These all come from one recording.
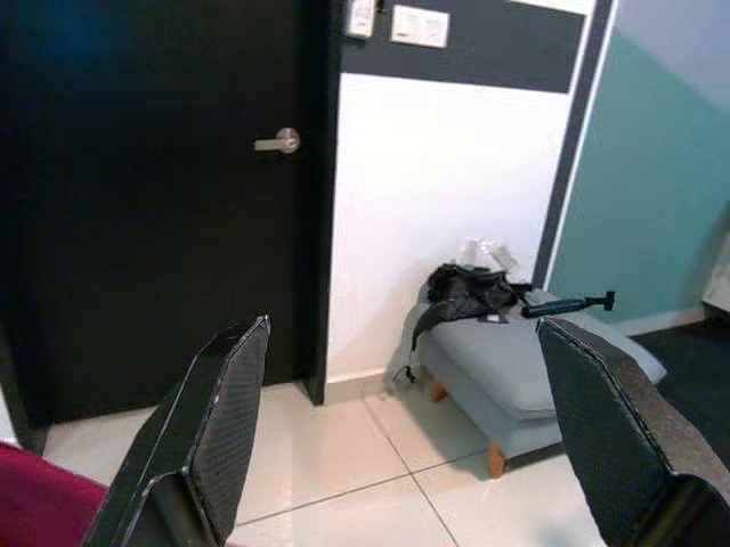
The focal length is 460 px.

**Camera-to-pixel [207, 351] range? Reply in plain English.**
About 8.9 cm.

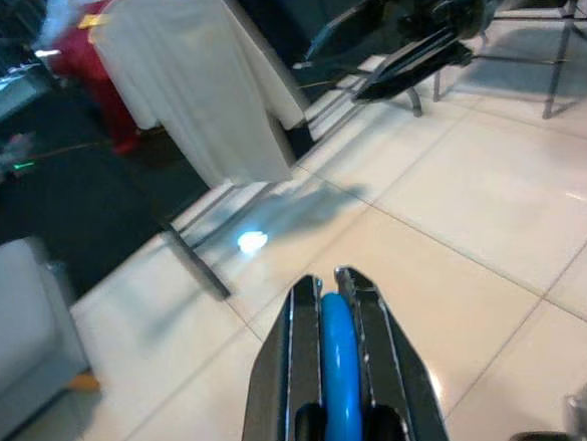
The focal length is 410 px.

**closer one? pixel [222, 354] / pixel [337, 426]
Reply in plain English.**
Pixel [337, 426] is closer.

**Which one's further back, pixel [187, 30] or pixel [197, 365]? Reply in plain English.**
Pixel [197, 365] is deeper.

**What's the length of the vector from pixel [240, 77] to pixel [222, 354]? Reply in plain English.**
Approximately 77.8 cm.

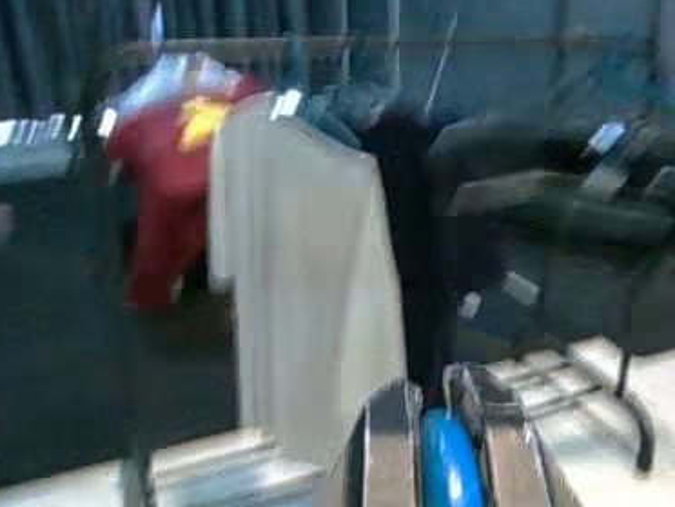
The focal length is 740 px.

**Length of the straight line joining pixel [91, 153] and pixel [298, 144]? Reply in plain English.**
Straight line: 29.0 cm.

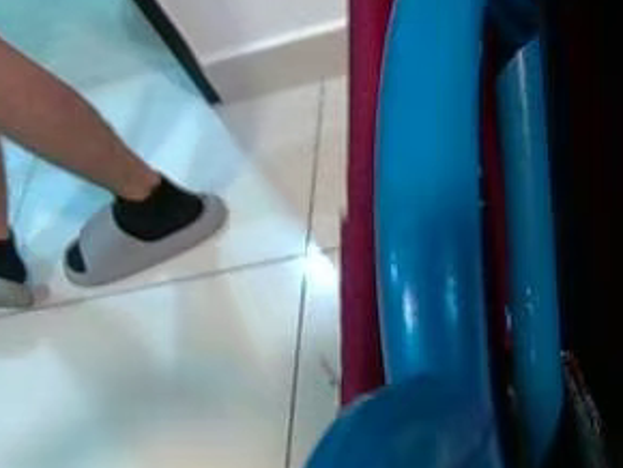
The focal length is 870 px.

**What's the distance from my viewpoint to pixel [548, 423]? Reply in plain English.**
Around 7.7 cm.

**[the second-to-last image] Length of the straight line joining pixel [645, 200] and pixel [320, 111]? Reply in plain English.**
roughly 78.5 cm

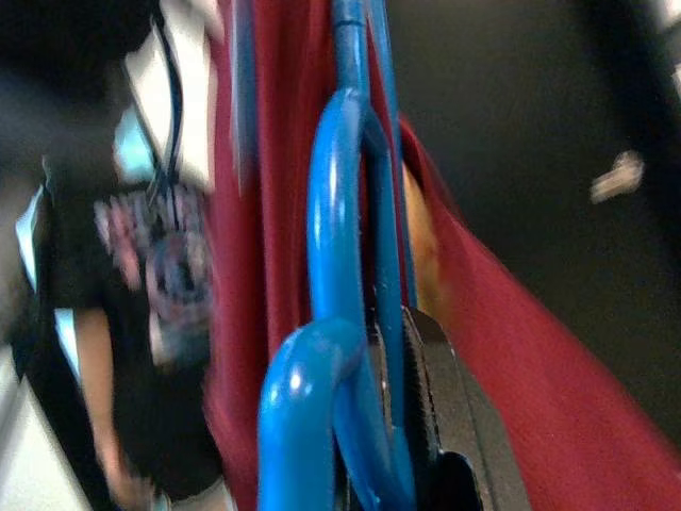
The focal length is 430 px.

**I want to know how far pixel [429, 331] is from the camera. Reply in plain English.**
Roughly 8.4 cm from the viewpoint.

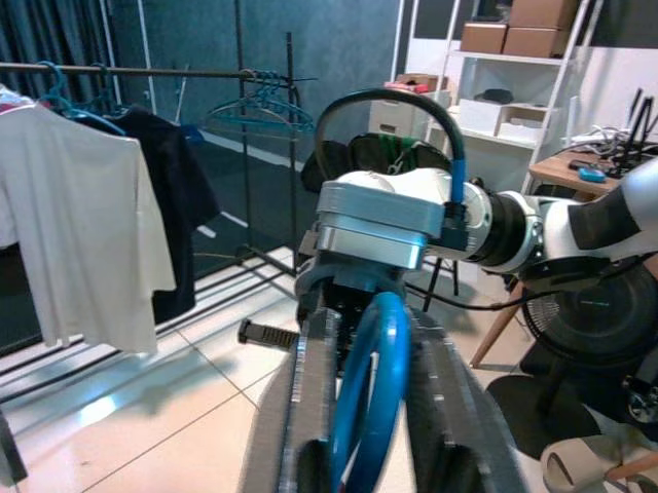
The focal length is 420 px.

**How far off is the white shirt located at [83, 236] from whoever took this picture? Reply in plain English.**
Close to 105.2 cm.

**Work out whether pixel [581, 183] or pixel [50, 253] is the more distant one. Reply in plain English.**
The more distant is pixel [581, 183].

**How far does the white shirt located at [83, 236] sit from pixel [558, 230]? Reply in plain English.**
It comes to 107.5 cm.

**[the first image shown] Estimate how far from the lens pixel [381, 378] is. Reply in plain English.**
151.0 cm.

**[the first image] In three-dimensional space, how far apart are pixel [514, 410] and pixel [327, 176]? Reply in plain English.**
Somewhere around 72.5 cm.

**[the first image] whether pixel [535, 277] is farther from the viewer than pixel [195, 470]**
yes

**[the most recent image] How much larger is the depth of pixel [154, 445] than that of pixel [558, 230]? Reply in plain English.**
Roughly 71.0 cm farther from the camera.

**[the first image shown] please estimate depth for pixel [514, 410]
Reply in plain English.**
About 105.3 cm.

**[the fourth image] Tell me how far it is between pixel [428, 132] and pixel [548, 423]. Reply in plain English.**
They're about 3.0 cm apart.

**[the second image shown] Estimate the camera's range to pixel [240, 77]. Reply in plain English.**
The depth is 110.9 cm.

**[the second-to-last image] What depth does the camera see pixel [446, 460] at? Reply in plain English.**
6.6 cm from the camera.

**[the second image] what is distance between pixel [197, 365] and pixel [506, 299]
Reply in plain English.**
85.3 cm or so.

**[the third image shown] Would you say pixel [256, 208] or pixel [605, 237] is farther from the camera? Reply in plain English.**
Looks like pixel [256, 208].

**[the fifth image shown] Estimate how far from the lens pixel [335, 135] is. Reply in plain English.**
I'd estimate 7.2 cm.

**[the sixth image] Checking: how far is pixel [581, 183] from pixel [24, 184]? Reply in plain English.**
My estimate is 149.0 cm.

